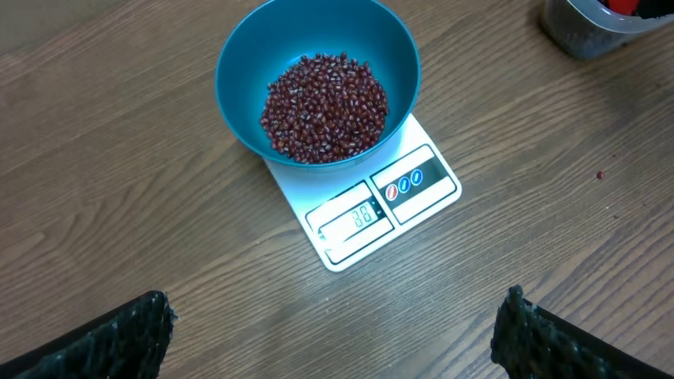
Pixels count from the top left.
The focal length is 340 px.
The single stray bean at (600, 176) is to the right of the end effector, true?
yes

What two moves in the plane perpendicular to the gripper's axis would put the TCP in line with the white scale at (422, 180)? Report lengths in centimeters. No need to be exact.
right 8 / down 7

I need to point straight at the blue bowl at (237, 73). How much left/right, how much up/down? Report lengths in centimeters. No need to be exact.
left 9 / up 3

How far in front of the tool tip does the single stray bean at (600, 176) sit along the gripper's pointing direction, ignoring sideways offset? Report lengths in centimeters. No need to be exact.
24

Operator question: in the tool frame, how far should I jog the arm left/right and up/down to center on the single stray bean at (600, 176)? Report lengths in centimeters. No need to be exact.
right 26 / down 7

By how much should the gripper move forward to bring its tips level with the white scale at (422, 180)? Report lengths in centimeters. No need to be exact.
23

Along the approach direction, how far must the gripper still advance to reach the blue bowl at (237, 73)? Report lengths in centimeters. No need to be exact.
25

